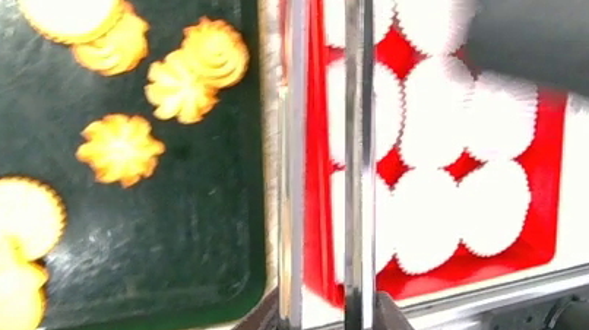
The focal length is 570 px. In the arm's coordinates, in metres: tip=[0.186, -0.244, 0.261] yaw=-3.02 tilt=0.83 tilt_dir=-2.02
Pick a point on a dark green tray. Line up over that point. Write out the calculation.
Dark green tray: at (161, 254)
Going straight down, the gripper lands at: (151, 189)
Error right in the image ≈ 0.004 m
Error up in the image ≈ -0.043 m
Image right, in the arm's axes = (cos(yaw), sin(yaw)) = (cos(-3.02), sin(-3.02)) = (-0.993, -0.121)
Image up, in the arm's axes = (-sin(yaw), cos(yaw)) = (0.121, -0.993)
Move = error right × image right + error up × image up = 0.004 × (-0.993, -0.121) + (-0.043) × (0.121, -0.993) = (-0.009, 0.042) m
Target = tip + move = (0.186, -0.244) + (-0.009, 0.042) = (0.177, -0.202) m
Length of the move = √((-0.009)² + 0.042²) = 0.043 m
Lined up before moving (within 0.02 m)? 0.043 ≥ 0.02, so no
